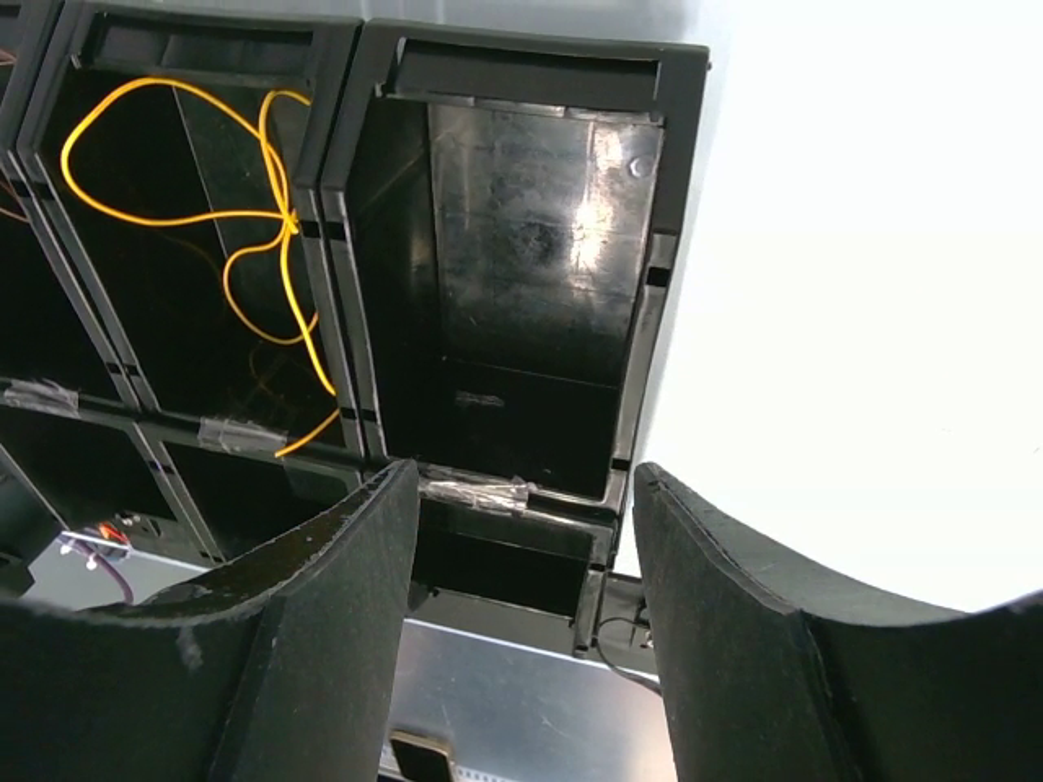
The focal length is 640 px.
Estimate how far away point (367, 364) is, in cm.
26.3
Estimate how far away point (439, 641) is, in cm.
57.3
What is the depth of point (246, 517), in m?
0.417
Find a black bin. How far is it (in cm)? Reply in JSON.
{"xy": [506, 175], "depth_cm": 27.7}
